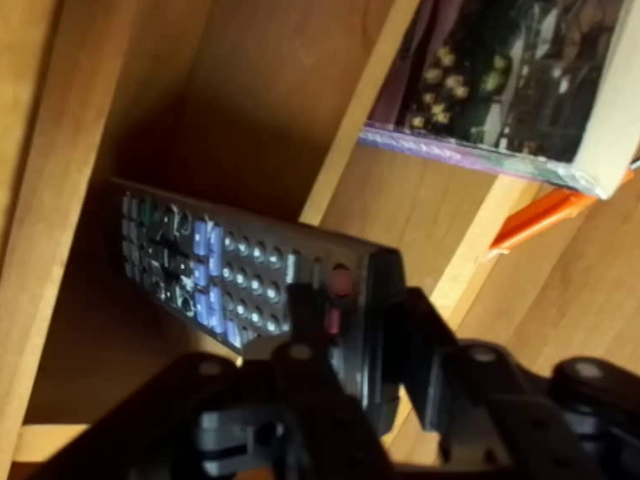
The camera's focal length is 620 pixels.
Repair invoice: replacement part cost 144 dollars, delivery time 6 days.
Input: Is it the case that the remote control at pixel x=236, y=271 is closer to the camera than the point at x=209, y=389? True or false?
Output: False
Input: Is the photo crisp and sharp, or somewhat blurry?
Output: Somewhat blurry
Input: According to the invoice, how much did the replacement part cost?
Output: 144 dollars
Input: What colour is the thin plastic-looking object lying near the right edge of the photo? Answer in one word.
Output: Orange
Input: Give me the depth of the shelf board at pixel x=342, y=138. Give it in centimetres. No need to be exact. Digits only.
Output: 22
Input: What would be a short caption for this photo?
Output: Gripper holding a remote control by wooden shelves
